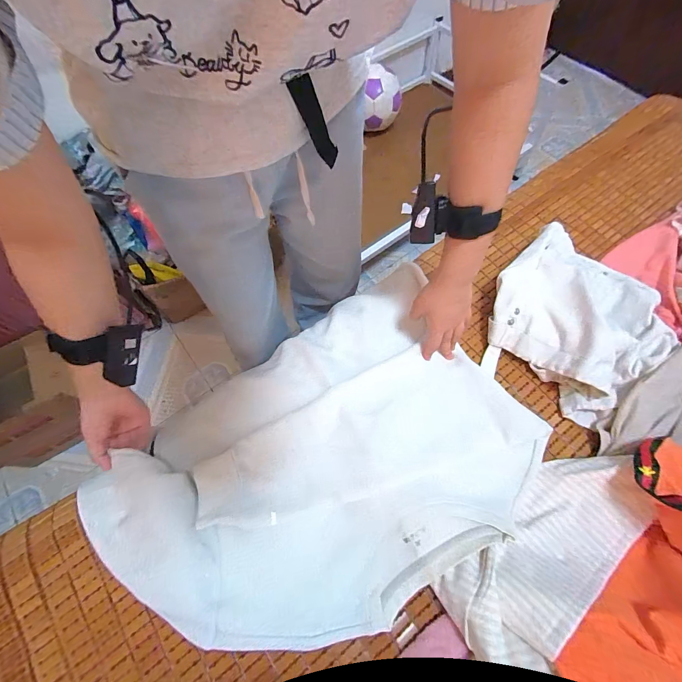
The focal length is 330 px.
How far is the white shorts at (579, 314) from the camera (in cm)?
52.9
